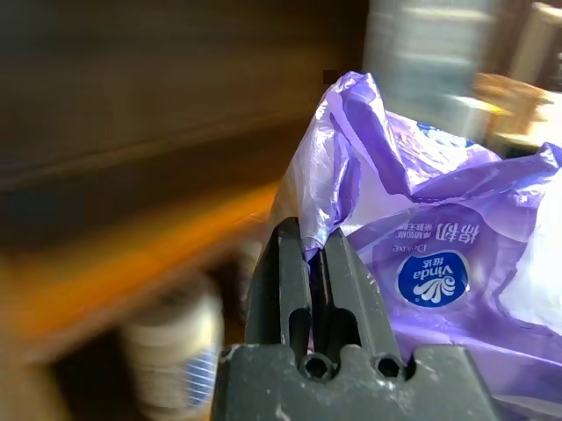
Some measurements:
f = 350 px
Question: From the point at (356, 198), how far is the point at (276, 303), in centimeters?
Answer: 4.4 cm

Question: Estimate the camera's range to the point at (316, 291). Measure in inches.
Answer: 3.2 in

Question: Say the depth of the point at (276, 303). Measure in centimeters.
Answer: 7.4 cm

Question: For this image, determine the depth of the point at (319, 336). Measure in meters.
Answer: 0.078 m

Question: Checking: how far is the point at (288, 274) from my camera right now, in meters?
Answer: 0.077 m

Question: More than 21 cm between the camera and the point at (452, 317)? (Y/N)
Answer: N

